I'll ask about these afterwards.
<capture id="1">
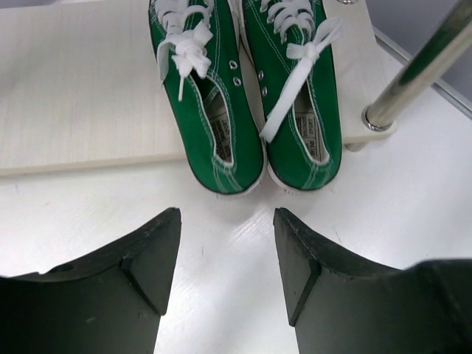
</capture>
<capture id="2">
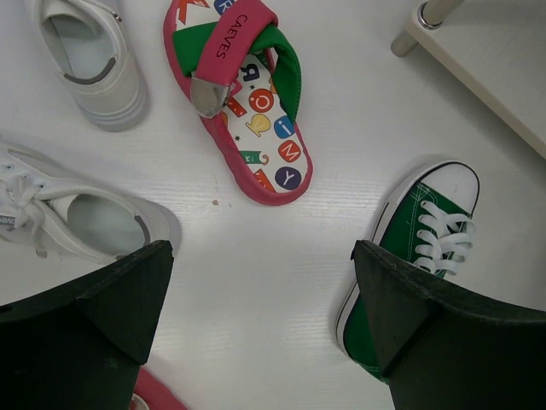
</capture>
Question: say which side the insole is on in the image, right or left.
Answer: left

